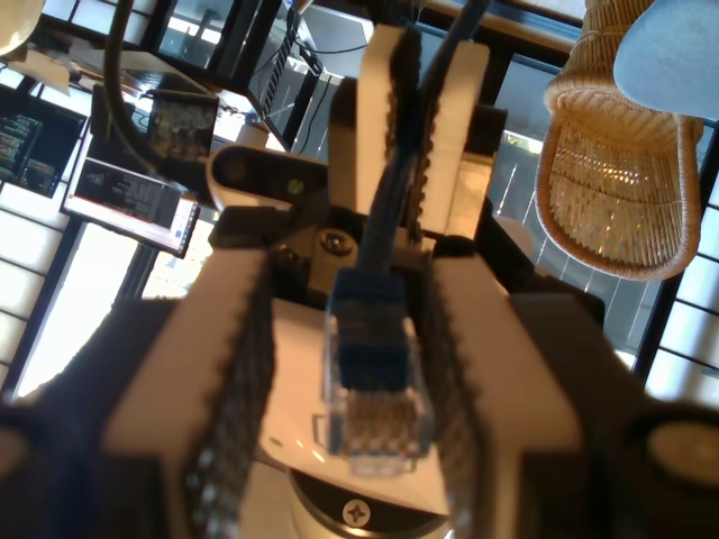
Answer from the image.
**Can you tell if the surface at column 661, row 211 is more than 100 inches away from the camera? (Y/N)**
N.

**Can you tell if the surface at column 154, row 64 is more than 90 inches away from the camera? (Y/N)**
N.

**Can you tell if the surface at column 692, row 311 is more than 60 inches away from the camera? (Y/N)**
Y.

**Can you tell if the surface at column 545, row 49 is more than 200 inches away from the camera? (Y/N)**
N.

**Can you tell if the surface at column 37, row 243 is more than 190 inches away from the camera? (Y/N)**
N.

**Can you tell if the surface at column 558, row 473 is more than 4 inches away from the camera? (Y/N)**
N.

